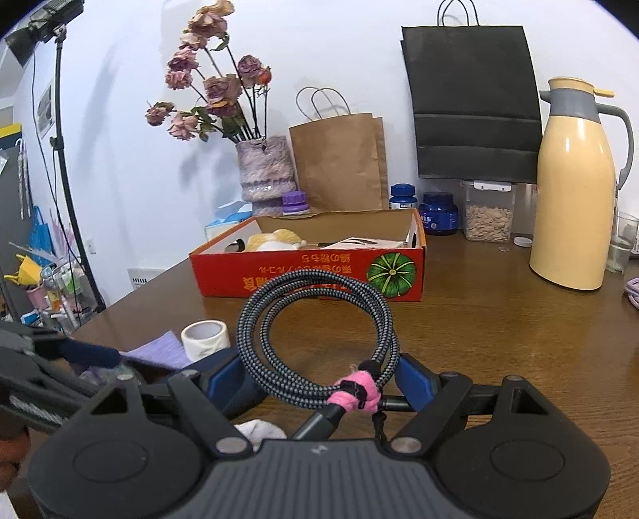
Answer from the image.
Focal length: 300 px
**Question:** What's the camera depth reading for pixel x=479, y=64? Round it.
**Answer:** 37 centimetres.

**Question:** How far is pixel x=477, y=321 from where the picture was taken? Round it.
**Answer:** 30 centimetres.

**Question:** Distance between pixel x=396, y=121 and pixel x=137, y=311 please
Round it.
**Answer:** 64 centimetres.

